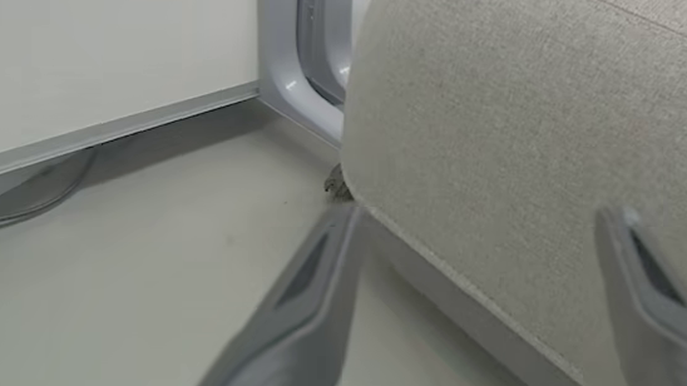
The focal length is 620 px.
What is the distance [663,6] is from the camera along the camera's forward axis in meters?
0.285

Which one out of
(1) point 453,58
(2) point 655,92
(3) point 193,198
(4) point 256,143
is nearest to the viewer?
(2) point 655,92

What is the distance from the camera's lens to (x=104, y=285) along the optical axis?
586 millimetres

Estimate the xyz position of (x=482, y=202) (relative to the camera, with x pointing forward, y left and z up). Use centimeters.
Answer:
(38.3, -8.7, -0.6)

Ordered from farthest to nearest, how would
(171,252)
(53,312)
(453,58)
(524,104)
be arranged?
(171,252) → (53,312) → (453,58) → (524,104)

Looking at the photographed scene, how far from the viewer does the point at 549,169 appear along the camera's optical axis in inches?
13.02

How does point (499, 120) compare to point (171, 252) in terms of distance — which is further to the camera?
point (171, 252)

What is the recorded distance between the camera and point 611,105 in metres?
0.292

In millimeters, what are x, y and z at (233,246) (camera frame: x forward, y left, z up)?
(628, 100, -50)

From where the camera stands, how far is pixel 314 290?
8.7cm

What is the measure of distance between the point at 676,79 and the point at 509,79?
0.096 m

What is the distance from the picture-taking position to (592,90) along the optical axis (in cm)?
29.9

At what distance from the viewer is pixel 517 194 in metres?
0.356

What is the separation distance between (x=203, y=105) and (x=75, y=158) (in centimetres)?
13.5

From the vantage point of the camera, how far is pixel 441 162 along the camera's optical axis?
40.2 centimetres

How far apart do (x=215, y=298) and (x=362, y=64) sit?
0.833 feet

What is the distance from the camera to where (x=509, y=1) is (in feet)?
1.103

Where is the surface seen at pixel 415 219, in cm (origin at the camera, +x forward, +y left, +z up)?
(44.6, -5.2, -1.9)

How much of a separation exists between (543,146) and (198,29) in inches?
16.60

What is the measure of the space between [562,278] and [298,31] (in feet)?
1.574

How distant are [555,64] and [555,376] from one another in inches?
8.42

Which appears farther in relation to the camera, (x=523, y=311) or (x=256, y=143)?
(x=256, y=143)

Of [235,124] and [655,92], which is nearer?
[655,92]
